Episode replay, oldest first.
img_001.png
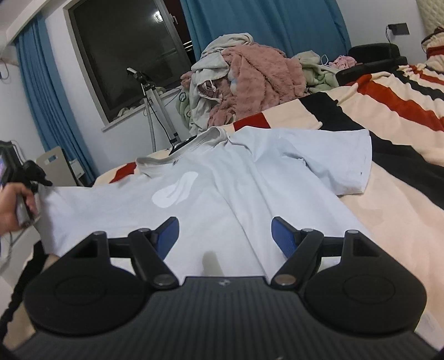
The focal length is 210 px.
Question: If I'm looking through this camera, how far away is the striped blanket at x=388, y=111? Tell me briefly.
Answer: Roughly 13.8 in from the viewpoint.

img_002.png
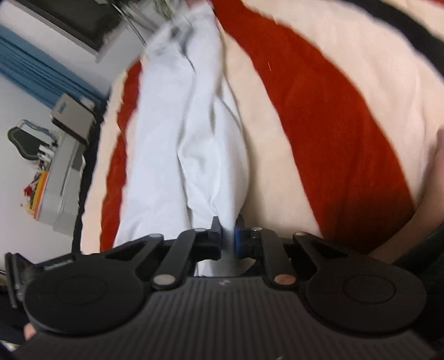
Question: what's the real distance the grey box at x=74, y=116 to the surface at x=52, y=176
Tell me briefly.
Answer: Just about 18.5 in.

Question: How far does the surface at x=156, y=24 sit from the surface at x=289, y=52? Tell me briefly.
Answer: approx 62.3 in

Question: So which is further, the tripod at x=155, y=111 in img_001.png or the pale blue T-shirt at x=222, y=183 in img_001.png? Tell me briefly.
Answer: I think the tripod.

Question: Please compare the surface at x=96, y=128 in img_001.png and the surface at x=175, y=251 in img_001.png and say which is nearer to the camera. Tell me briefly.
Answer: It looks like the surface at x=175, y=251 in img_001.png is nearer.

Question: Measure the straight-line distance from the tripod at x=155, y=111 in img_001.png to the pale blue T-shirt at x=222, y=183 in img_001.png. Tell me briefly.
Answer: My estimate is 47.3 in.

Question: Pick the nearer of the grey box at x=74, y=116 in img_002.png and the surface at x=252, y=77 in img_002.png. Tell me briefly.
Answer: The surface at x=252, y=77 in img_002.png sits closer.

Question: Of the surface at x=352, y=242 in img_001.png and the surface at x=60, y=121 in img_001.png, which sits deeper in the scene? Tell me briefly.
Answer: The surface at x=60, y=121 in img_001.png sits farther back.

